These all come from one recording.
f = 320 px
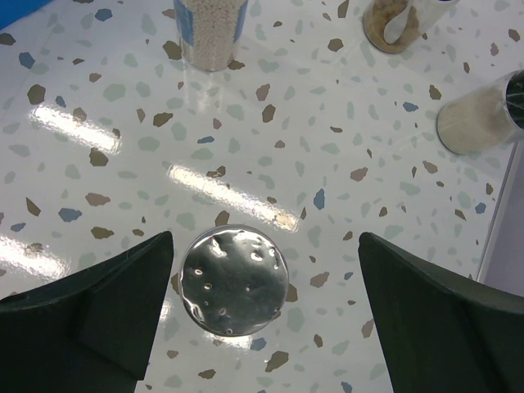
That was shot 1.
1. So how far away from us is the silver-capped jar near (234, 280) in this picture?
Approximately 164 mm
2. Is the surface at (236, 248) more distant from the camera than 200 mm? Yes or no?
No
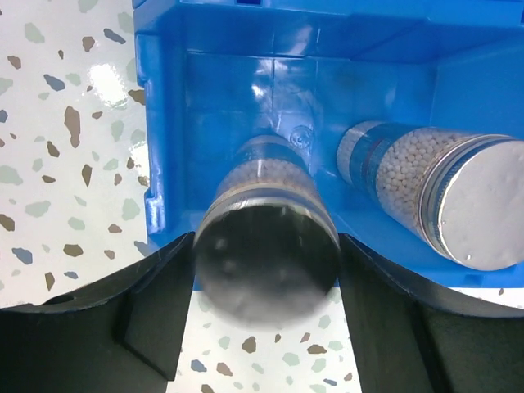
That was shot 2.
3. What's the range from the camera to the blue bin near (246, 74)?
Approximately 249 mm
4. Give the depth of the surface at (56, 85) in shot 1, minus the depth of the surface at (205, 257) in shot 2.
173 mm
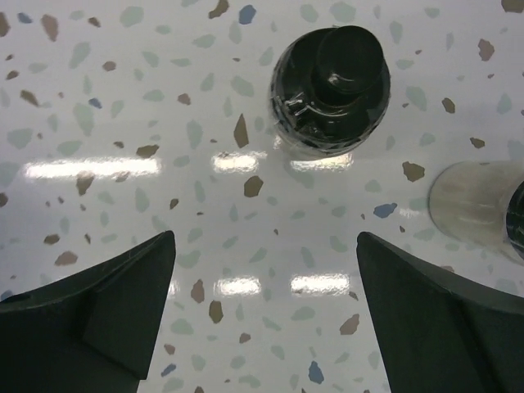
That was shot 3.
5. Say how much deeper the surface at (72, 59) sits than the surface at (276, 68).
Approximately 100 mm
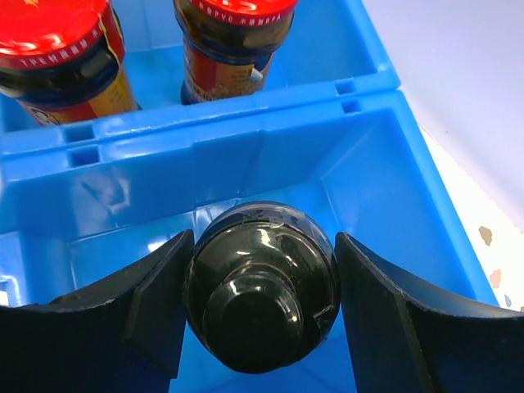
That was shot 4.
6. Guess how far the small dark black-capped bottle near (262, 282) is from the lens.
Approximately 91 mm
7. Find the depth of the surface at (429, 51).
Approximately 337 mm
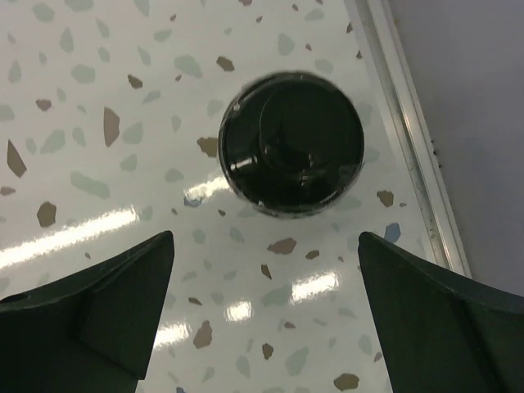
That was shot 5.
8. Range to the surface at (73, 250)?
Approximately 235 mm
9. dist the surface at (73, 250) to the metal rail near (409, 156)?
Approximately 258 mm
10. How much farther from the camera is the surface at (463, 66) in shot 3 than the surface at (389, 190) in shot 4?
53 mm
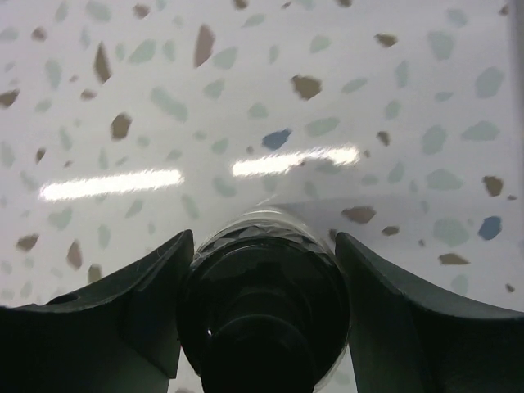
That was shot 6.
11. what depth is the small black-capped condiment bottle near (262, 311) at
Approximately 82 mm
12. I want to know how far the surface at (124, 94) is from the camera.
Approximately 223 mm
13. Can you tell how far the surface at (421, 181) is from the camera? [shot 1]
Approximately 362 mm
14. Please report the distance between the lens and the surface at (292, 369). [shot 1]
Approximately 317 mm
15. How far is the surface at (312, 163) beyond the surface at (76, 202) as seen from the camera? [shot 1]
Approximately 49 mm
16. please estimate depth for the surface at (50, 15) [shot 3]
Approximately 253 mm
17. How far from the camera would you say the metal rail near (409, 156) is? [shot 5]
Approximately 238 mm
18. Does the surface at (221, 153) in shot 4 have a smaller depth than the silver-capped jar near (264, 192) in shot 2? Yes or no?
No
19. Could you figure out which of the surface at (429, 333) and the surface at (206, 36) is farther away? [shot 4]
The surface at (206, 36)
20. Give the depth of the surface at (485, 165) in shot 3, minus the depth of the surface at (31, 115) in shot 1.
-63 mm
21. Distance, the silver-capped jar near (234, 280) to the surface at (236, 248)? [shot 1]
Approximately 16 mm
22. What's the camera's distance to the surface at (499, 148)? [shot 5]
Approximately 197 mm
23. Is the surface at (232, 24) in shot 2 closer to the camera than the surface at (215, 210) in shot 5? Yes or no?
Yes
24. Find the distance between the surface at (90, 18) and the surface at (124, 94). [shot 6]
Approximately 58 mm
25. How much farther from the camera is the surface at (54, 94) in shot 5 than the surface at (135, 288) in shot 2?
143 mm
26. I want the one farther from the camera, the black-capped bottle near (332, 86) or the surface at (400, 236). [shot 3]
The surface at (400, 236)
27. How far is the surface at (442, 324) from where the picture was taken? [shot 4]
Approximately 32 mm
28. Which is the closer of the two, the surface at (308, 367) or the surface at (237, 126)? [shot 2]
The surface at (237, 126)
